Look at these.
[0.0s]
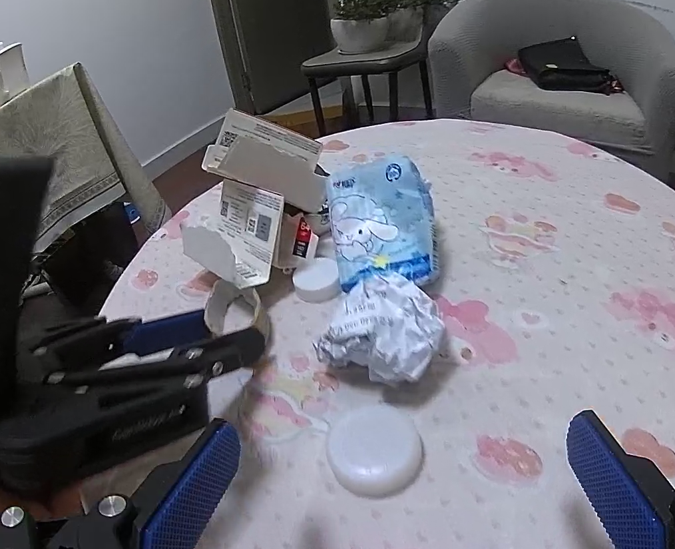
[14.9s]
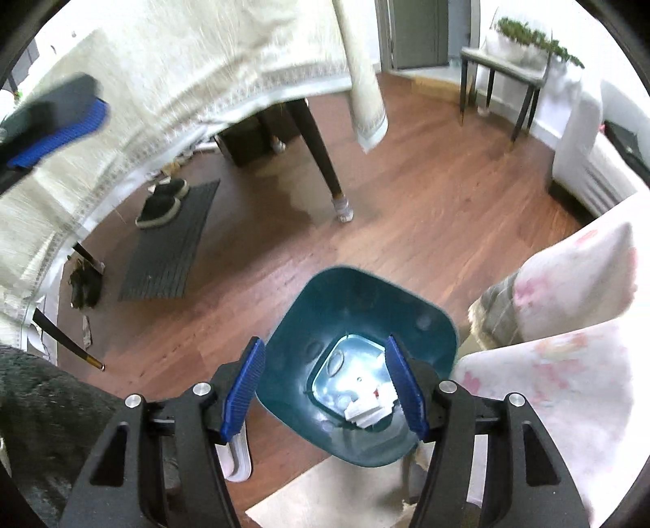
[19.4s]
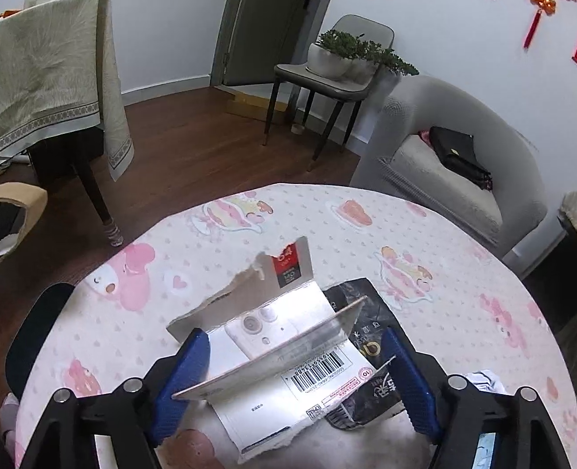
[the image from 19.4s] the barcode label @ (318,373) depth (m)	0.11
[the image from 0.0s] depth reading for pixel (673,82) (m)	0.63
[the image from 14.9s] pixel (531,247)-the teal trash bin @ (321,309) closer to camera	teal trash bin @ (321,309)
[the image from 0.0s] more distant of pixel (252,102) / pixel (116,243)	pixel (252,102)
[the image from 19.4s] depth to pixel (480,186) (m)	0.90
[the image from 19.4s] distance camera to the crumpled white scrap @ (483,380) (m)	0.10
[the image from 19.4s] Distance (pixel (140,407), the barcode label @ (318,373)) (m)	0.07
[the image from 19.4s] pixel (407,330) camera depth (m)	0.16
